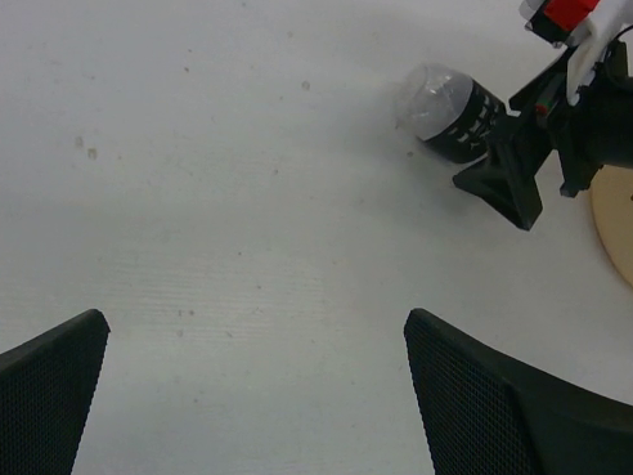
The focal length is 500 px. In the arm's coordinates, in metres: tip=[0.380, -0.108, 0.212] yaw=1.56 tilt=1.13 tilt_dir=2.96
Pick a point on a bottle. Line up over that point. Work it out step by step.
Bottle: at (444, 108)
Where the gripper would land: (160, 373)
Offset right in the image ~ 0.201 m
Offset up in the image ~ 0.203 m
Image right, in the arm's axes = (cos(yaw), sin(yaw)) = (cos(1.56), sin(1.56)) = (0.011, 1.000)
Image up, in the arm's axes = (-sin(yaw), cos(yaw)) = (-1.000, 0.011)
Move = offset right * image right + offset up * image up = 0.201 * (0.011, 1.000) + 0.203 * (-1.000, 0.011) = (-0.201, 0.203) m
New position = tip + move = (0.380, -0.108) + (-0.201, 0.203) = (0.179, 0.095) m
Distance to move = sqrt((-0.201)**2 + 0.203**2) = 0.286 m
Lined up before the move (within 0.02 m)? 0.286 >= 0.02, so no
